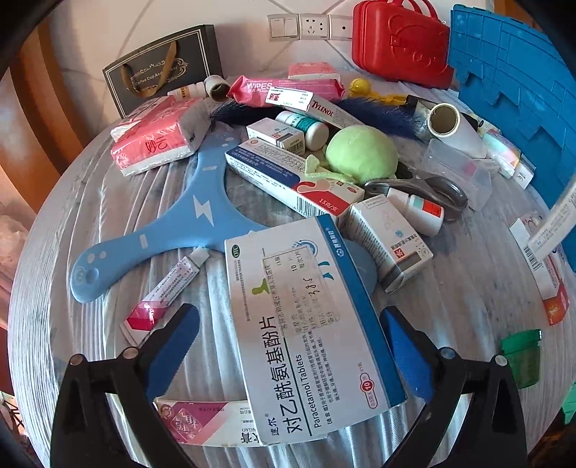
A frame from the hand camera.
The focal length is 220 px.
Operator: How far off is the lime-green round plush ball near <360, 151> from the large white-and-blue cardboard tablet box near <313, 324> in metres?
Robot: ~0.137 metres
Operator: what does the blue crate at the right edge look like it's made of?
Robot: hard plastic
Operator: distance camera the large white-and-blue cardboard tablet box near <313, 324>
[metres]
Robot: ~0.099 metres
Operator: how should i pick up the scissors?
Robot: by the handles, keeping clear of the blades
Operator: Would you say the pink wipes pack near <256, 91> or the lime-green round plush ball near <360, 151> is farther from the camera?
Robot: The pink wipes pack
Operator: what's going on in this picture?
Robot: a black gripper is reaching over a table cluttered with medicine-style boxes, soft packs, small bottles and other odds and ends.
